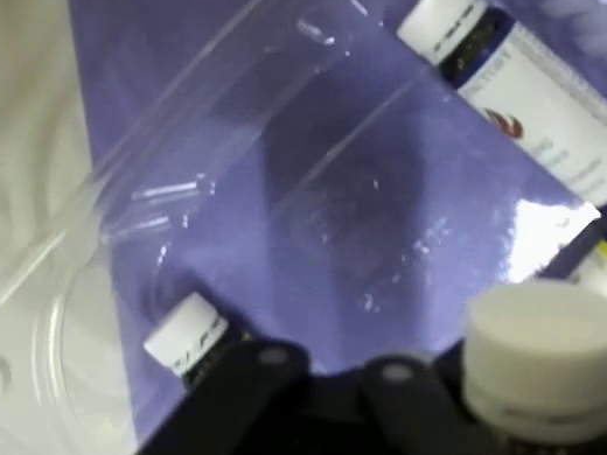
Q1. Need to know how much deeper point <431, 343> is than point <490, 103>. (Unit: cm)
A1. About 3.8 cm

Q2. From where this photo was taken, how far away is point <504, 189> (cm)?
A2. About 24.6 cm

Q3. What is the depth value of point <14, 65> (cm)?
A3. About 25.2 cm

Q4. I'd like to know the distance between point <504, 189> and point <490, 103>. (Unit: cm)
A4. About 3.5 cm

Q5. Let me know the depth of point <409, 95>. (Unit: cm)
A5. About 24.2 cm

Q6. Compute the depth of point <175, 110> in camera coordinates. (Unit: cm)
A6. About 25.0 cm

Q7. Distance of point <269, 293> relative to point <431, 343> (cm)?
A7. About 5.2 cm

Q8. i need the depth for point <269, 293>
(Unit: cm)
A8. About 26.0 cm

